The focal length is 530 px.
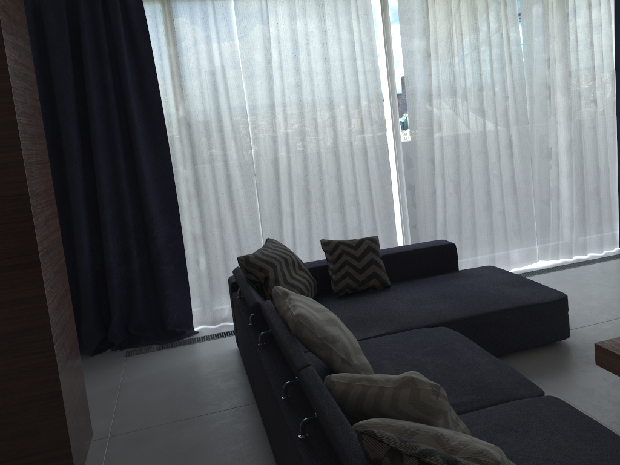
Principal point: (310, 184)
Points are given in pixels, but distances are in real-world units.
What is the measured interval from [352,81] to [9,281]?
112 inches

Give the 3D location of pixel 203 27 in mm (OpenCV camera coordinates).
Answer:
(-782, -1150, 3912)

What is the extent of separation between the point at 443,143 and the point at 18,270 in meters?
3.28

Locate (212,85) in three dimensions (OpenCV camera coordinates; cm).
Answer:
(-72, -74, 394)

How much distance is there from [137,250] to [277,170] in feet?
3.85

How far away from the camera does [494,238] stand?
15.0 feet

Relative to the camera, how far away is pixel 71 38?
369 centimetres

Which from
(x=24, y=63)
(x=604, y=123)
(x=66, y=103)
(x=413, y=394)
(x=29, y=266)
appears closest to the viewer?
(x=413, y=394)

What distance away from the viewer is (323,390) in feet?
5.47

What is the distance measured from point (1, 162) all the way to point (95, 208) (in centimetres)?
173

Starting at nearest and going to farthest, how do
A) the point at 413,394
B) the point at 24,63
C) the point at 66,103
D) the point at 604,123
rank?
the point at 413,394 < the point at 24,63 < the point at 66,103 < the point at 604,123

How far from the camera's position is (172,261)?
3936 mm

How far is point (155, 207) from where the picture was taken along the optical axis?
3863 mm

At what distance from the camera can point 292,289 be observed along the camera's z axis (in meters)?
3.11

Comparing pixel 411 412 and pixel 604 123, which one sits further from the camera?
pixel 604 123

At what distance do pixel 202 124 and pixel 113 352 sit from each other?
176cm

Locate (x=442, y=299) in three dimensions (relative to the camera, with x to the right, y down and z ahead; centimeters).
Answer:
(79, 68, 320)

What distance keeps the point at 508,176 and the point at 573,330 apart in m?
1.60

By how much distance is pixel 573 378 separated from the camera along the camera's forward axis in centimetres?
276

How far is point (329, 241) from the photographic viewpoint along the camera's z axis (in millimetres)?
3617

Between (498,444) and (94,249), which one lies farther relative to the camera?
(94,249)

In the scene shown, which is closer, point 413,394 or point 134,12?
point 413,394

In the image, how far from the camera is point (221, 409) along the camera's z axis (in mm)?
2837
